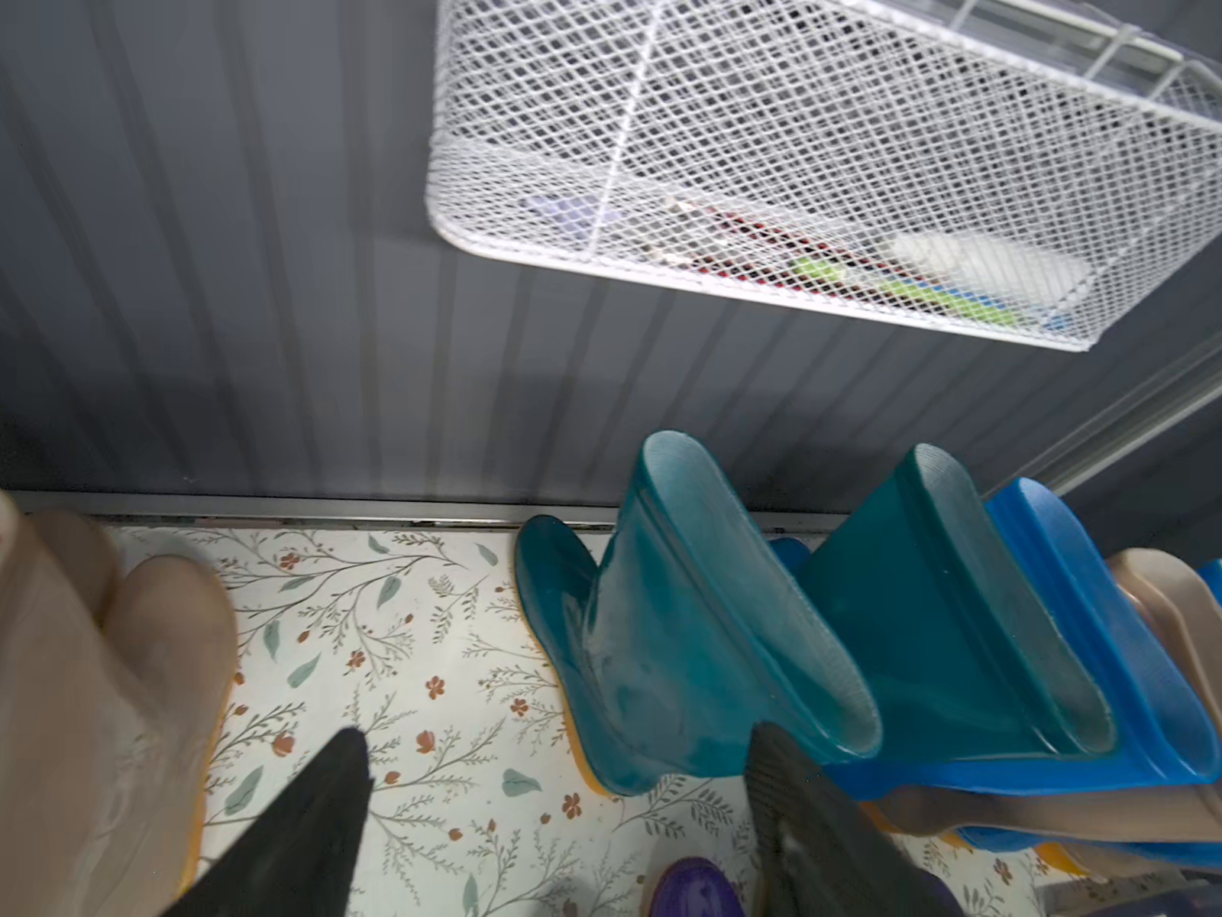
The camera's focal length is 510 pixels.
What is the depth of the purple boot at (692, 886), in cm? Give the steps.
True span ~ 5.5 cm
Endpoints: (655, 886), (732, 886)
Span in the image = 732 - 655 = 77 px
Distance from the camera = focal length * true span / span in the image = 510 * 5.5 / 77 = 36.4 cm
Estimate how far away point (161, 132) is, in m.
0.281
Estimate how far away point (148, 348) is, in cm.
38.2
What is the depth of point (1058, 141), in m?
0.227
